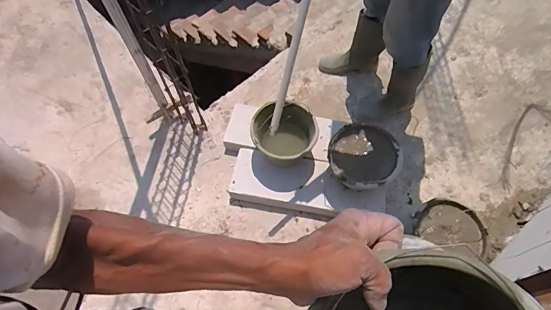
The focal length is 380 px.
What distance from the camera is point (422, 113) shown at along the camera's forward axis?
1617 millimetres

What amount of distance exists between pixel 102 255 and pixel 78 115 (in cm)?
156.0

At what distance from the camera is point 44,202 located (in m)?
0.281

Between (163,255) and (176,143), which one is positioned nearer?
(163,255)

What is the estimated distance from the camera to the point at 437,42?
1.769 m

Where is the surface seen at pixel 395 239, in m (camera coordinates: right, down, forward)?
(0.114, 0.080, 0.358)

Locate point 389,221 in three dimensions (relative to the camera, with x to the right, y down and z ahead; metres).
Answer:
(0.110, 0.065, 0.364)

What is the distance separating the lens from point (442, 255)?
33.6 cm

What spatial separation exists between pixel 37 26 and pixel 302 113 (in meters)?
1.496

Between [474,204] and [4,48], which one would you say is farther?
[4,48]

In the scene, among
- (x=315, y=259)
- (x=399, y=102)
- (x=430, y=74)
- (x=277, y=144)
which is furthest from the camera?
(x=430, y=74)

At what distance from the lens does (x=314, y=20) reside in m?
2.115

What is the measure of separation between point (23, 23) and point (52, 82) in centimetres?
40.0

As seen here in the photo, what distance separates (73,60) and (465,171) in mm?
1863

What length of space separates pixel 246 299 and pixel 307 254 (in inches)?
41.69

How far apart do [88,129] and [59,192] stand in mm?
1490

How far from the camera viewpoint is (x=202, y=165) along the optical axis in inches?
61.35

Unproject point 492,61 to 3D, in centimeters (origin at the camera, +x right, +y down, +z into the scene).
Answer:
(98.7, -42.5, 171.5)

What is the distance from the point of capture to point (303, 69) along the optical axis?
1.723 meters

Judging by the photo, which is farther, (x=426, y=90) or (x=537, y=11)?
(x=537, y=11)

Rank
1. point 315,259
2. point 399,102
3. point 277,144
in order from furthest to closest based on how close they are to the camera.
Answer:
point 399,102 → point 277,144 → point 315,259

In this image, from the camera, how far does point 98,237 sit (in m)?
0.342

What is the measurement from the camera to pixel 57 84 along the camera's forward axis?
1777mm
